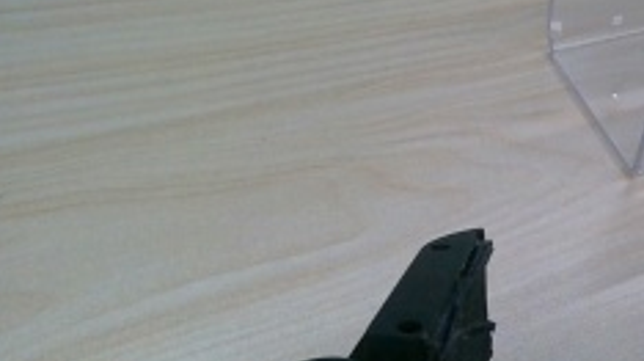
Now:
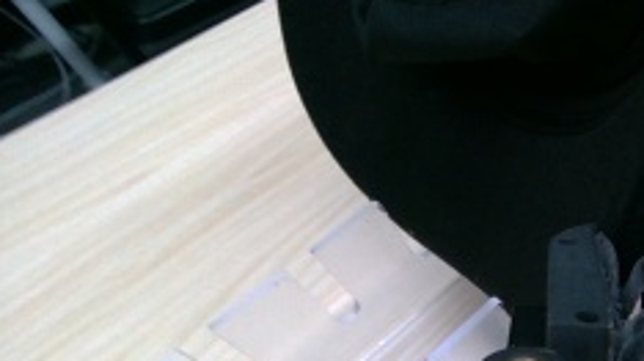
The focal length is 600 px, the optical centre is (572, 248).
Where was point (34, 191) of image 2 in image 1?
out of view
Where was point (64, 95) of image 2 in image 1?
out of view
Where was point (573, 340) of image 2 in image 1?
on the gripper
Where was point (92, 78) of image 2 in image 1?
out of view
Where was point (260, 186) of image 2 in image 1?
out of view
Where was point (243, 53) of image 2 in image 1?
out of view
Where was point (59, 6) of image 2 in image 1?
out of view
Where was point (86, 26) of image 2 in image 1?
out of view
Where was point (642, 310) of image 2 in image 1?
on the gripper
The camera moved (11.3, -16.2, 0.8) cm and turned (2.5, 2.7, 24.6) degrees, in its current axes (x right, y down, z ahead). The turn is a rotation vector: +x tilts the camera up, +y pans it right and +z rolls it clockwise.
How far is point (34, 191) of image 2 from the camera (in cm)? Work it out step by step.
Same point in image 1: out of view, so can't triangulate
Depth ≈ 33.7 cm
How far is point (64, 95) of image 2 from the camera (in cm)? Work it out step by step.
Same point in image 1: out of view, so can't triangulate
Depth ≈ 146.9 cm
